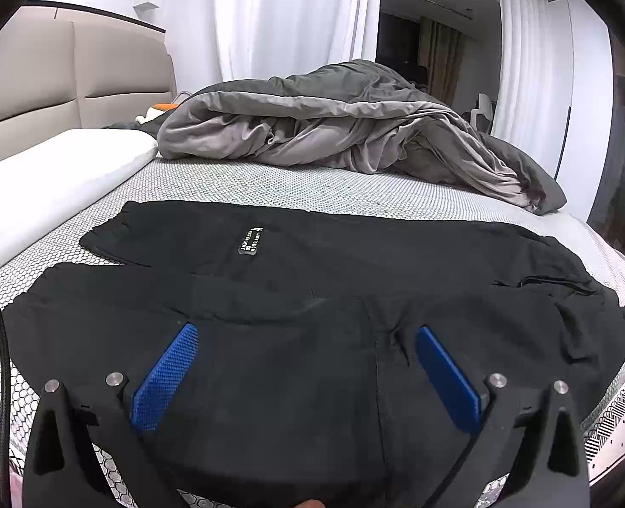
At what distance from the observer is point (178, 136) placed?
70.1 centimetres

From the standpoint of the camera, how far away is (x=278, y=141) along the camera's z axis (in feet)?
2.368

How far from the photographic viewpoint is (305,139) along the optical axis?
0.721 m

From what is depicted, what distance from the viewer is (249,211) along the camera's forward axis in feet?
1.499

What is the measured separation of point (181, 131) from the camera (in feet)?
2.283

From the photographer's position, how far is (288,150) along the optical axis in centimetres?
73.2

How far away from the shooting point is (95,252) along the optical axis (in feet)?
1.037

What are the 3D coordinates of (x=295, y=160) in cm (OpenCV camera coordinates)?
(-5.1, -27.7, 75.5)

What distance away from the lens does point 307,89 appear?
713mm

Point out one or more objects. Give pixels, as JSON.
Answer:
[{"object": "small white label", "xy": [250, 242]}, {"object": "bunched grey duvet", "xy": [335, 121]}, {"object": "beige headboard", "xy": [37, 78]}, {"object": "white pillow", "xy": [49, 179]}]

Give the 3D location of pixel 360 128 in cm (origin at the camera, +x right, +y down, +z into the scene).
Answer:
(14.7, -38.1, 73.8)
